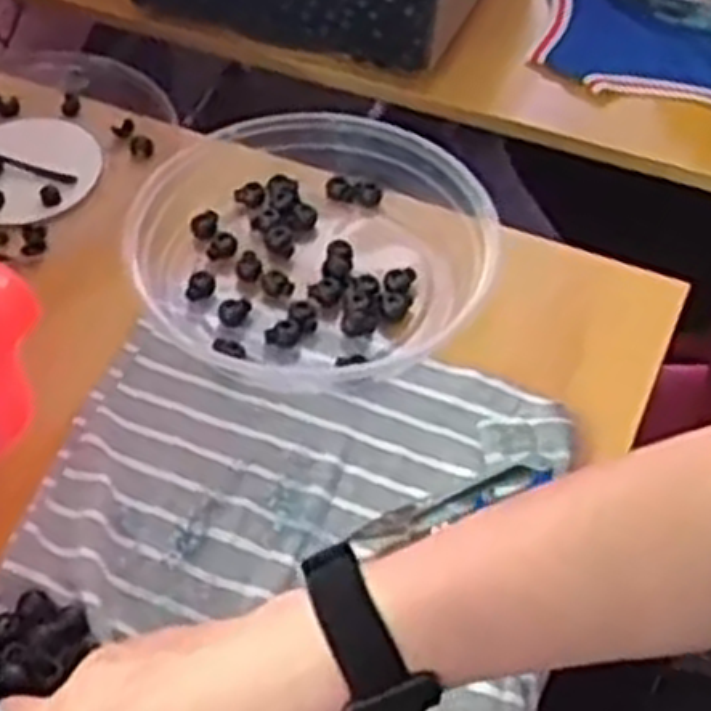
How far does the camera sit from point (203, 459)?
0.60 metres

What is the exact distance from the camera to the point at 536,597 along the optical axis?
433 millimetres

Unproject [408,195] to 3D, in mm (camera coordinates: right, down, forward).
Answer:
(32, -100, 723)

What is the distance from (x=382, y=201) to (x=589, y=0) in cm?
30.2

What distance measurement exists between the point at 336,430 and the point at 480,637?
0.662ft

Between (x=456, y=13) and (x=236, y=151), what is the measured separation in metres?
0.42

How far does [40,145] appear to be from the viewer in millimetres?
753

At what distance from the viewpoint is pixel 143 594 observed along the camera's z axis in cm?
55.8

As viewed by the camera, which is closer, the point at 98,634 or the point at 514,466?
the point at 98,634

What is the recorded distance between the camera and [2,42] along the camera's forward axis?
97.0cm

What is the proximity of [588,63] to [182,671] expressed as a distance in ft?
2.01

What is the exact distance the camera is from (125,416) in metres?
0.62

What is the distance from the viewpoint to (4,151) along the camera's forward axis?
74.8cm

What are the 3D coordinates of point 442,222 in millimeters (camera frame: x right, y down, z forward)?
(52, -81, 711)

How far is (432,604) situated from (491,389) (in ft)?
0.70

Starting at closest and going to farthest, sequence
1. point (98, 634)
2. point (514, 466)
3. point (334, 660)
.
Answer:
point (334, 660) < point (98, 634) < point (514, 466)

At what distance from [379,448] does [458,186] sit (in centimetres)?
18.2

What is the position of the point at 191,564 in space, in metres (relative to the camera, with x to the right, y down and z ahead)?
(-0.078, 0.098, 0.567)

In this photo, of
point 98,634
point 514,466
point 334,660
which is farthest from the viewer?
point 514,466

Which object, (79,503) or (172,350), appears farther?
(172,350)

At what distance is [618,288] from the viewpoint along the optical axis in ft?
2.31

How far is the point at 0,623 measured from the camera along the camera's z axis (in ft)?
1.77
